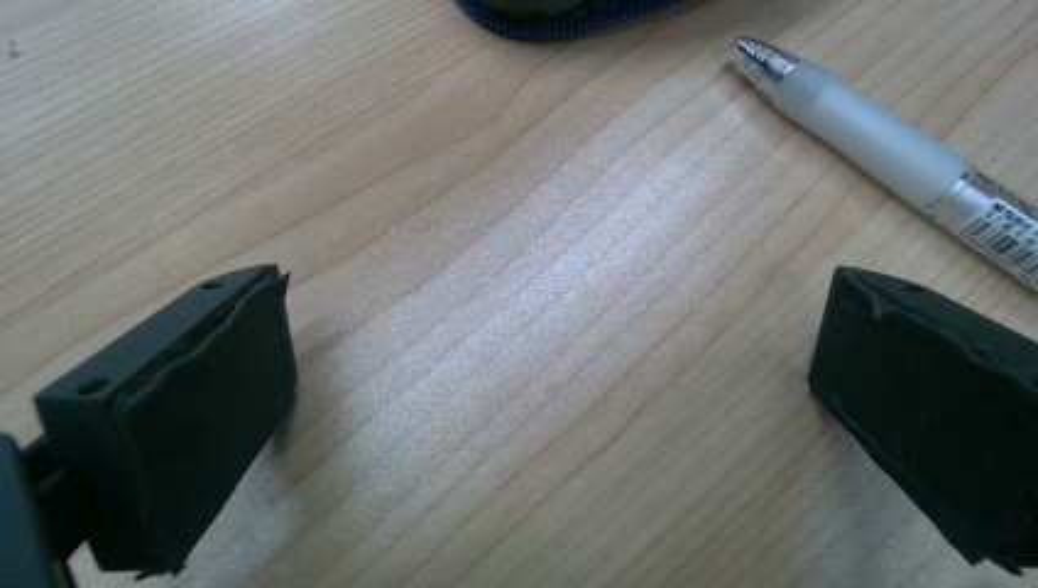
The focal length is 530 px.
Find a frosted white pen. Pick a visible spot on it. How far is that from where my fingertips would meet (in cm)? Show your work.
Where the fingertips would meet: at (566, 303), depth ≈ 11.2 cm
Frosted white pen: at (924, 172), depth ≈ 10.6 cm
Forward = object depth − fingertip depth = 10.6 − 11.2 = -0.6 cm
Right of the fingertips ≈ 7.1 cm
Down from the fingertips ≈ -2.6 cm
Straight-line distance = √(forward² + right² + down²) = √((-0.6)² + 7.1² + (-2.6)²) = 7.6 cm
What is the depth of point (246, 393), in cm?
7.3
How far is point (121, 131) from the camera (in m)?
0.12
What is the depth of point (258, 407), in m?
0.08
